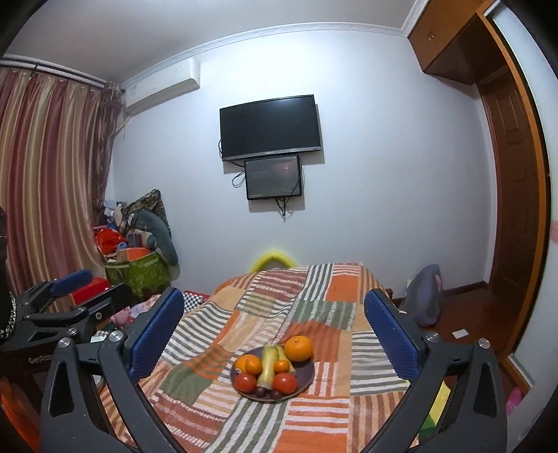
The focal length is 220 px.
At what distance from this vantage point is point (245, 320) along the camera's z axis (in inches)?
26.53

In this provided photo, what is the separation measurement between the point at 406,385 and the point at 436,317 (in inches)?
50.22

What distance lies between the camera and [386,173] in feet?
4.59

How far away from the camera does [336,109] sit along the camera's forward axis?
138.1 cm

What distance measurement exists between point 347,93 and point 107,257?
2.34m

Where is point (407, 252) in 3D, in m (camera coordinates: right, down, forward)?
(1.062, 0.169, 1.463)

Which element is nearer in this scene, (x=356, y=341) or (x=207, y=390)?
(x=207, y=390)

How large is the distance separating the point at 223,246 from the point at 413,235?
5.014 ft

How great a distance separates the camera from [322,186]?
150.2cm

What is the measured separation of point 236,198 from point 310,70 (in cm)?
121.3

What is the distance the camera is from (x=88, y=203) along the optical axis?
1421mm

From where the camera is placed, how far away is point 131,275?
1377 millimetres

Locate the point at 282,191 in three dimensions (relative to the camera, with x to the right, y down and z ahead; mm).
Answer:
(66, -275, 1478)

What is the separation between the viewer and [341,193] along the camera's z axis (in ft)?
4.88

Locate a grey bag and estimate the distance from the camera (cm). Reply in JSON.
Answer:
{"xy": [424, 296], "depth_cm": 121.0}

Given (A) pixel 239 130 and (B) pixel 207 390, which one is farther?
(A) pixel 239 130

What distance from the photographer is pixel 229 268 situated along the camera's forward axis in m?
1.73

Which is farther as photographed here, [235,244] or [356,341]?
[235,244]
